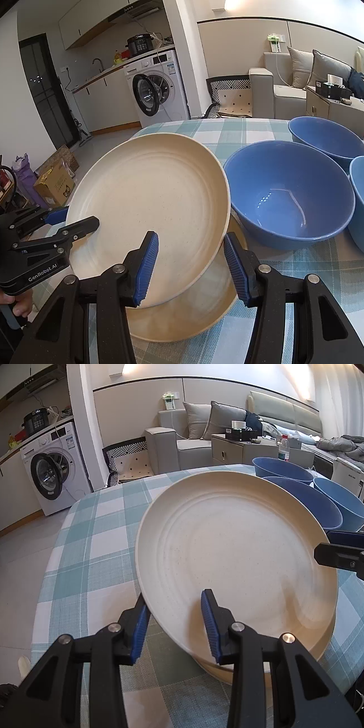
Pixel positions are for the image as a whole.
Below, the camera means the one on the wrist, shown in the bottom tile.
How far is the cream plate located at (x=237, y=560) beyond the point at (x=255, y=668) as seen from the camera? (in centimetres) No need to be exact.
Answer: 10
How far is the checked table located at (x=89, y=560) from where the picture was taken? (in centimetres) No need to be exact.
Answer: 28
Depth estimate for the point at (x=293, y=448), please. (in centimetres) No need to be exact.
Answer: 84
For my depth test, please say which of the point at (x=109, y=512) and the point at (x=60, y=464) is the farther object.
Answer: point at (x=60, y=464)
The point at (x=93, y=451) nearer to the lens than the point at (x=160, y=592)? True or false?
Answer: False
